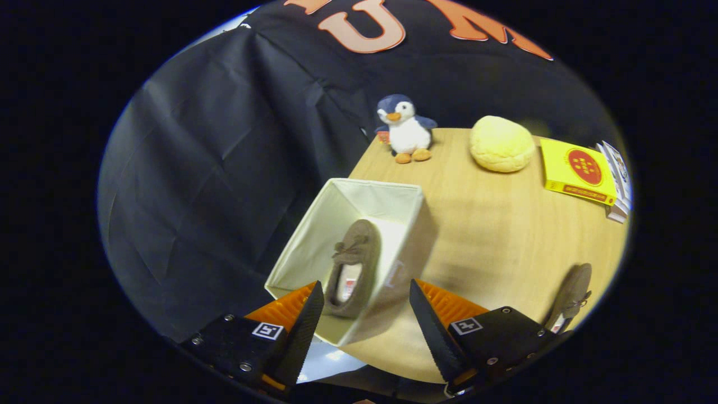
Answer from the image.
Query: which is nearer, the plush penguin at pixel <405, 128> or the wooden table at pixel <493, 224>
1) the plush penguin
2) the wooden table
Result: 2)
Query: Which is farther away in this picture, the open storage box at pixel <314, 236> or the point at <271, 97>?
1) the open storage box at pixel <314, 236>
2) the point at <271, 97>
Result: 2)
Query: In this picture, how far from the camera is the point at <448, 276>?
1) 51.0 cm
2) 30.6 cm
Result: 2)
Query: Quick sanity check: the yellow round cushion at pixel <501, 143> more than 70 cm out from the camera?
1) No
2) Yes
Result: 1)
Query: What is the depth value of the point at <338, 261>?
1) 37.2 cm
2) 18.9 cm
3) 26.5 cm
Result: 1)
Query: What is the depth separation between the point at <423, 316> and the point at <494, 210>, the farther of the two?
1) 36.8 cm
2) 96.1 cm
3) 22.8 cm
4) 59.5 cm
Result: 3)
Query: Give the depth of the point at <342, 78> relative to the camera.
1) 177.5 cm
2) 125.9 cm
3) 63.3 cm
4) 89.3 cm
Result: 3)
